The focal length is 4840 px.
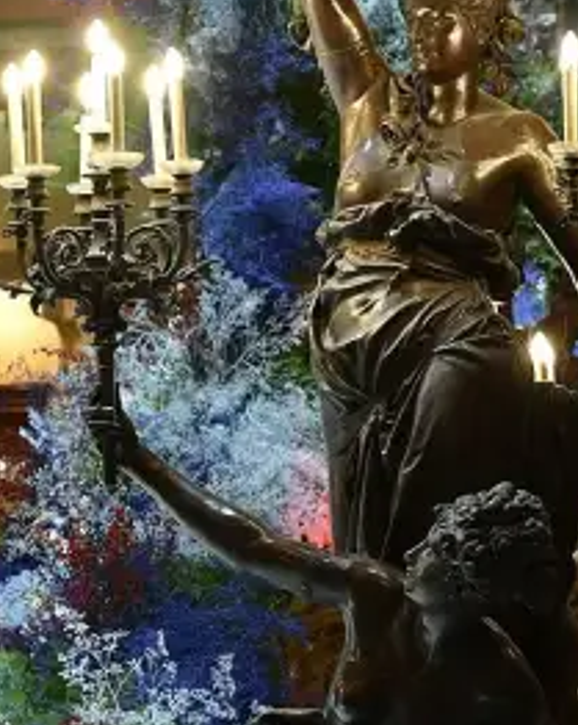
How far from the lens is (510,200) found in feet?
34.9

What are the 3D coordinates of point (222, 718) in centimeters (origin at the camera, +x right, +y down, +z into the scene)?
(-17, 92, 1260)

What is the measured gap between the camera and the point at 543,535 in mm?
9044

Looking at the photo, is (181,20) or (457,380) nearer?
(457,380)

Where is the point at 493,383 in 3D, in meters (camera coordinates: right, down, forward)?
(0.42, 0.04, 9.84)

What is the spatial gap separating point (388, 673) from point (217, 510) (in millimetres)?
633

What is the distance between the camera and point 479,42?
34.7 ft

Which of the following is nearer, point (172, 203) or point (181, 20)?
point (172, 203)

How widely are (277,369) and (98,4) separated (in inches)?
75.1

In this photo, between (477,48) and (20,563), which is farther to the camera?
(20,563)

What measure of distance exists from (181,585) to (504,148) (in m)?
2.64

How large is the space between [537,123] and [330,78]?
51cm

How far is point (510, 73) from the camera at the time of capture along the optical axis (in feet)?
40.7

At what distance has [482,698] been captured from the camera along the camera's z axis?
8.98 m

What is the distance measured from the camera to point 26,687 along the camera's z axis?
13000mm

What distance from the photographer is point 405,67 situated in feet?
44.1

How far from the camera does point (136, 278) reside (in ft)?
32.6

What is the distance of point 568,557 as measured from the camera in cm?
943

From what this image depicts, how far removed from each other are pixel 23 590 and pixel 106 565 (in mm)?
322

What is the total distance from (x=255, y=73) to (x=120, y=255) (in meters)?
3.82

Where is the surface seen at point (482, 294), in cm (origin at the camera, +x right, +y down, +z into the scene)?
(42, -15, 1058)
